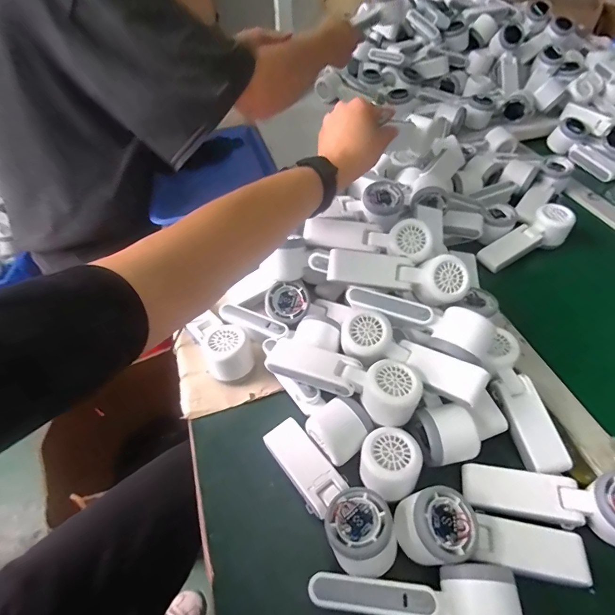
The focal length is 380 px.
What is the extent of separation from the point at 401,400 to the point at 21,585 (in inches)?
20.10

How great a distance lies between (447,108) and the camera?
82.3 centimetres

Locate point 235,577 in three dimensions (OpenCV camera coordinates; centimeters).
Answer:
(-6.8, 25.2, 35.1)

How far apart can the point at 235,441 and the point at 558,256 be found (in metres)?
0.58

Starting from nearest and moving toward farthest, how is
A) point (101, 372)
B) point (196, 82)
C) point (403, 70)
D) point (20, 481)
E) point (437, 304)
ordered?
1. point (101, 372)
2. point (437, 304)
3. point (196, 82)
4. point (403, 70)
5. point (20, 481)

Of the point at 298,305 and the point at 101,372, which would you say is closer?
the point at 101,372

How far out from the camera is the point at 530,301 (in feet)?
2.07

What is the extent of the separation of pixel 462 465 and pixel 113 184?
653mm

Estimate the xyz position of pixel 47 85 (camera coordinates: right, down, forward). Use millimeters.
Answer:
(-357, -304, 515)

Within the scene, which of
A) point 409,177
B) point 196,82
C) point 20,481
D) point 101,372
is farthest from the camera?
point 20,481

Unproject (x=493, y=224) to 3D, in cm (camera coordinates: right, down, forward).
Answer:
(30.4, -13.6, 61.4)

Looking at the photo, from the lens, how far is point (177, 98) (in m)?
0.55

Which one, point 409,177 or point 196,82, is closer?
point 196,82

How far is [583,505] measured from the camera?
0.35 metres

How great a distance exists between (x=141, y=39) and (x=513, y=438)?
0.68 m

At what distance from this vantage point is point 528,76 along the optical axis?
0.98 m

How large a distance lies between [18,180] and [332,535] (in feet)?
2.73

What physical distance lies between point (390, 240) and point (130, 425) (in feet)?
3.03

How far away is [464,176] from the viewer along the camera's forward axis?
2.324 ft

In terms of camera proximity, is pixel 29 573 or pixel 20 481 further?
pixel 20 481

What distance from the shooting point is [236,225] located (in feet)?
1.06

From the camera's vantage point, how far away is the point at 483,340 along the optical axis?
407 mm

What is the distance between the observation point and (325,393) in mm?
415
